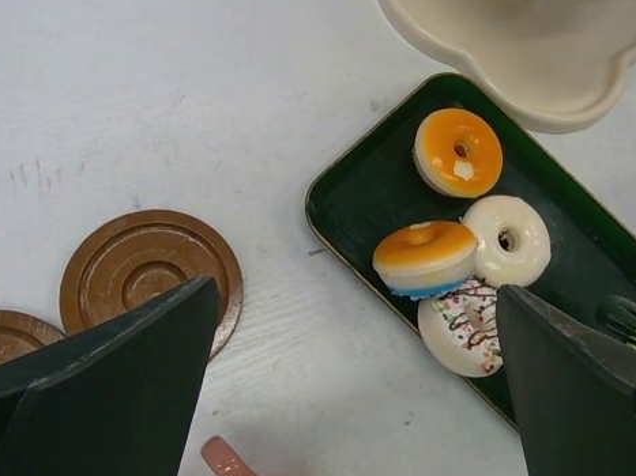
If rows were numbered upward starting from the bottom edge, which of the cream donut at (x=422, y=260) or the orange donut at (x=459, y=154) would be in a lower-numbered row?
The cream donut.
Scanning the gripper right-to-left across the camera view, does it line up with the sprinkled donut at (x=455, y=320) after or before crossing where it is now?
Before.
